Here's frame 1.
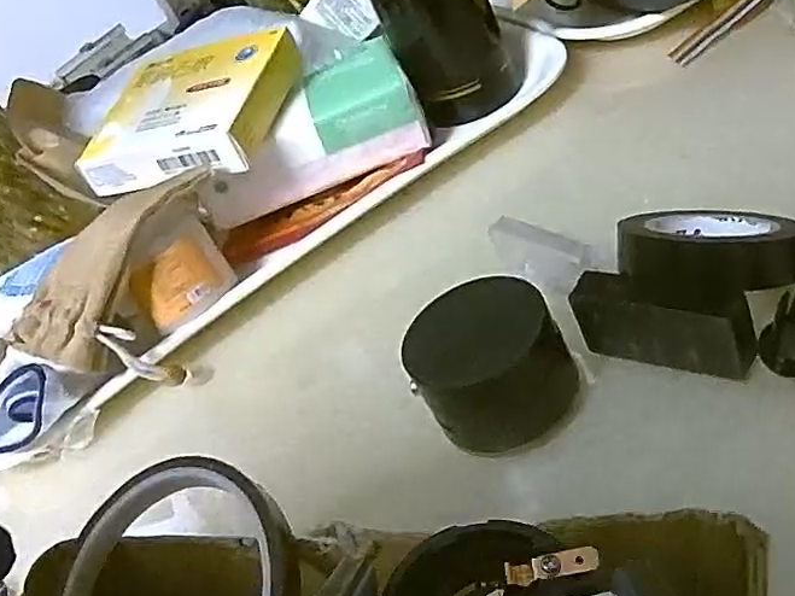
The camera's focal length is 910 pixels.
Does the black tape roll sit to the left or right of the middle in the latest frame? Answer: right
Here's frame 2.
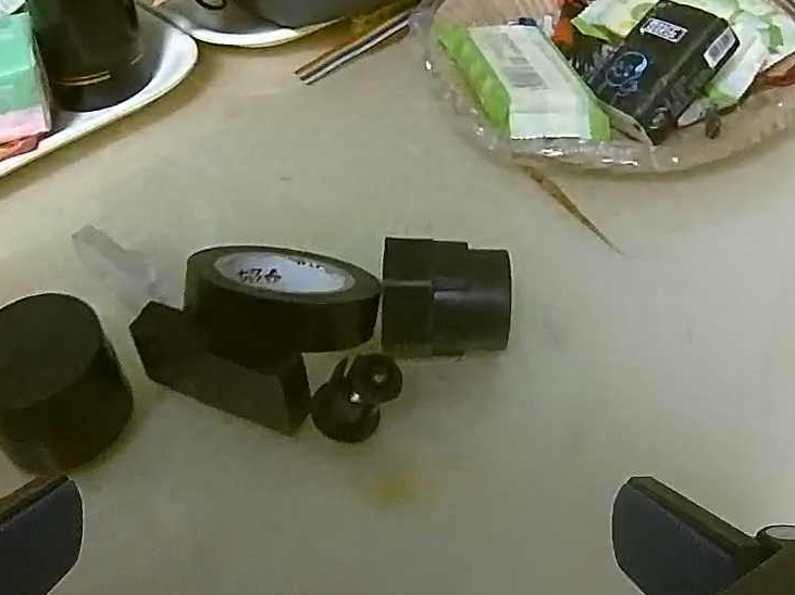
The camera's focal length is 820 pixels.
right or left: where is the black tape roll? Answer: left
